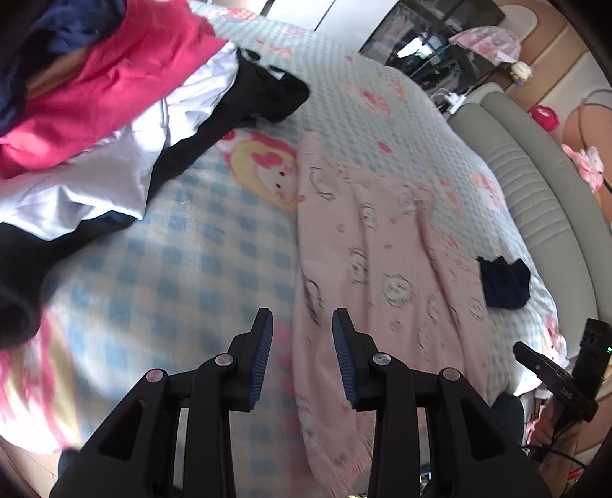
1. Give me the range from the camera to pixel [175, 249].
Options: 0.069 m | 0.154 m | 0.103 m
0.154 m
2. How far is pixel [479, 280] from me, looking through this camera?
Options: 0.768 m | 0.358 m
0.358 m
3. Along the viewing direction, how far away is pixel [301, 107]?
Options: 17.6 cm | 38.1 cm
38.1 cm
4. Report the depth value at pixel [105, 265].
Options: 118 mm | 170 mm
118 mm
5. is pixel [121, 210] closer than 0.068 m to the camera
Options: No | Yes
No
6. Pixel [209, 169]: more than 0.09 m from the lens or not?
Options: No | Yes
Yes
